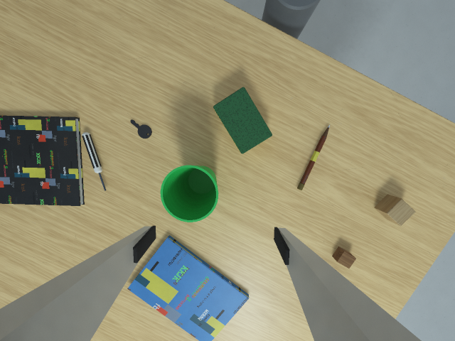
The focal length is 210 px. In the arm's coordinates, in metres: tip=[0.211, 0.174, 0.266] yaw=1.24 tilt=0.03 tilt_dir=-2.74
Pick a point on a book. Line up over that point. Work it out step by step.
Book: pixel (188, 290)
Going straight down, the gripper lands at: (226, 179)
Error right in the picture ≈ -0.070 m
Error up in the picture ≈ -0.217 m
Picture right, in the arm's axes = (cos(yaw), sin(yaw)) = (cos(1.24), sin(1.24)) = (0.325, 0.946)
Picture up, in the arm's axes = (-sin(yaw), cos(yaw)) = (-0.946, 0.325)
Move = error right · picture right + error up · picture up = -0.070 · (0.325, 0.946) + (-0.217) · (-0.946, 0.325) = (0.183, -0.137) m
New position = tip + move = (0.211, 0.174) + (0.183, -0.137) = (0.394, 0.037) m
Distance to move = √(0.183² + (-0.137)²) = 0.229 m
Lined up before the move (within 0.02 m)? 0.229 ≥ 0.02, so no
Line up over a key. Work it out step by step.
Key: pixel (142, 130)
Going straight down, the gripper lands at: (226, 179)
Error right in the picture ≈ -0.152 m
Error up in the picture ≈ 0.088 m
Picture right, in the arm's axes = (cos(yaw), sin(yaw)) = (cos(1.24), sin(1.24)) = (0.325, 0.946)
Picture up, in the arm's axes = (-sin(yaw), cos(yaw)) = (-0.946, 0.325)
Move = error right · picture right + error up · picture up = -0.152 · (0.325, 0.946) + 0.088 · (-0.946, 0.325) = (-0.133, -0.115) m
New position = tip + move = (0.211, 0.174) + (-0.133, -0.115) = (0.078, 0.059) m
Distance to move = √((-0.133)² + (-0.115)²) = 0.176 m
Lined up before the move (within 0.02 m)? 0.176 ≥ 0.02, so no
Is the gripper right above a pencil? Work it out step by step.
Pencil: pixel (313, 159)
Going straight down, the gripper lands at: (226, 179)
Error right in the picture ≈ 0.154 m
Error up in the picture ≈ 0.039 m
Picture right, in the arm's axes = (cos(yaw), sin(yaw)) = (cos(1.24), sin(1.24)) = (0.325, 0.946)
Picture up, in the arm's axes = (-sin(yaw), cos(yaw)) = (-0.946, 0.325)
Move = error right · picture right + error up · picture up = 0.154 · (0.325, 0.946) + 0.039 · (-0.946, 0.325) = (0.013, 0.158) m
New position = tip + move = (0.211, 0.174) + (0.013, 0.158) = (0.224, 0.332) m
Distance to move = √(0.013² + 0.158²) = 0.159 m
Lined up (within 0.02 m)? 0.159 ≥ 0.02, so no
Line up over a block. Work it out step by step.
Block: pixel (343, 257)
Going straight down, the gripper lands at: (226, 179)
Error right in the picture ≈ 0.214 m
Error up in the picture ≈ -0.137 m
Picture right, in the arm's axes = (cos(yaw), sin(yaw)) = (cos(1.24), sin(1.24)) = (0.325, 0.946)
Picture up, in the arm's axes = (-sin(yaw), cos(yaw)) = (-0.946, 0.325)
Move = error right · picture right + error up · picture up = 0.214 · (0.325, 0.946) + (-0.137) · (-0.946, 0.325) = (0.199, 0.158) m
New position = tip + move = (0.211, 0.174) + (0.199, 0.158) = (0.410, 0.332) m
Distance to move = √(0.199² + 0.158²) = 0.254 m
Lined up before the move (within 0.02 m)? 0.254 ≥ 0.02, so no
